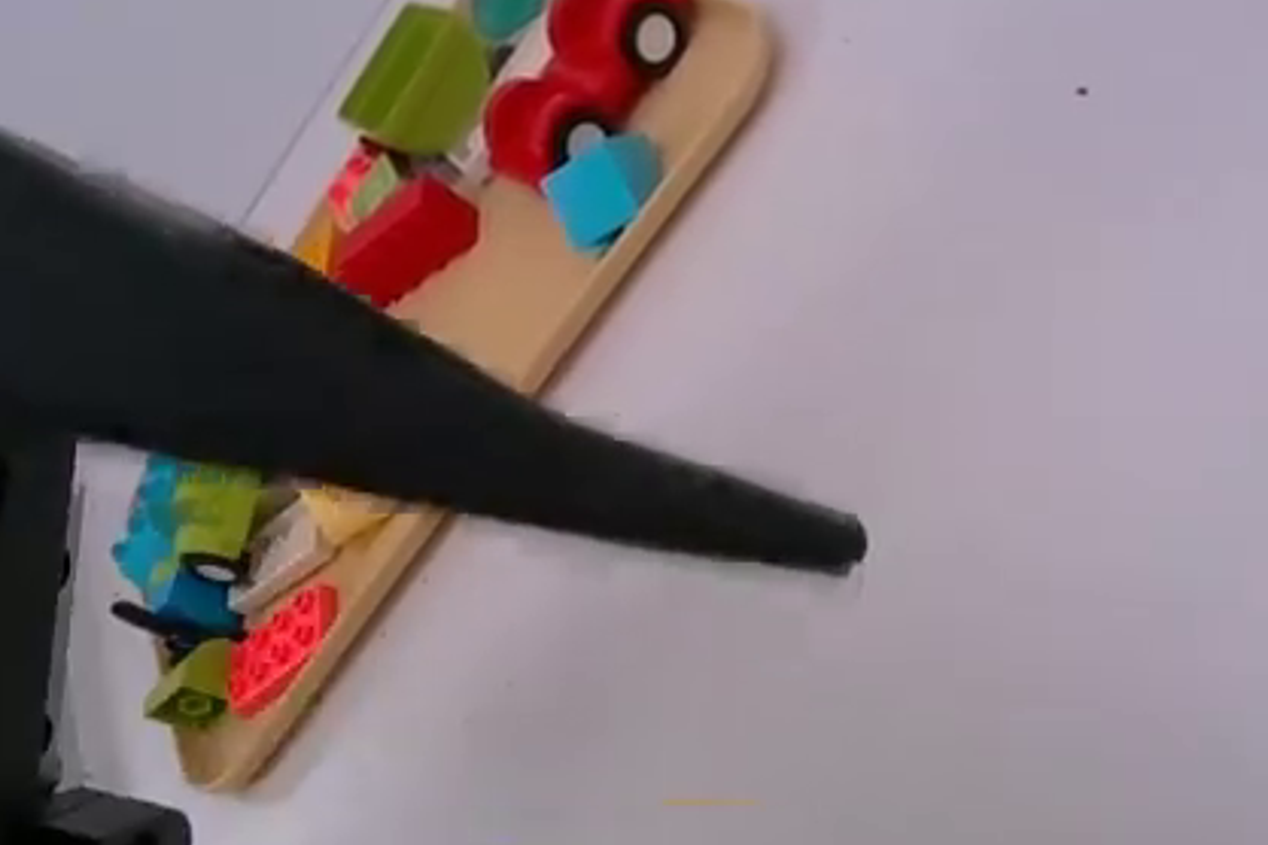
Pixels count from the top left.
If the bright blue block located at (600, 189) were moved halfway toward the red block located at (402, 238), would it then be right of the red block located at (402, 238) in the camera's view?
=> yes
Scanning the picture right to left like Arabic text, which would you reach first, the bright blue block located at (600, 189) or the red block located at (402, 238)?
=> the bright blue block
If the camera were level and pointing due south, would the green block located at (421, 77) be toward the west or east?
=> east
